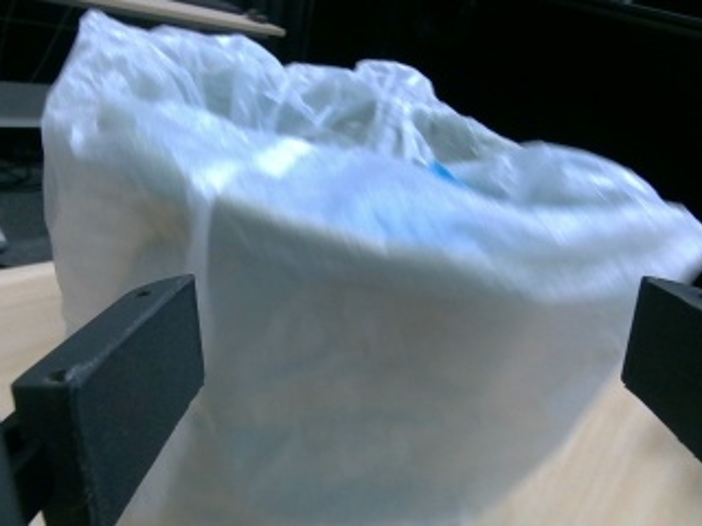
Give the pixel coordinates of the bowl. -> Not in frame.
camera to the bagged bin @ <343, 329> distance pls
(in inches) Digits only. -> 5.8
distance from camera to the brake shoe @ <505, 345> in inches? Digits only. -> Not in view.
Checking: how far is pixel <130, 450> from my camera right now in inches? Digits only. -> 2.8
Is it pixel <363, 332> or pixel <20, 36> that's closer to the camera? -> pixel <363, 332>
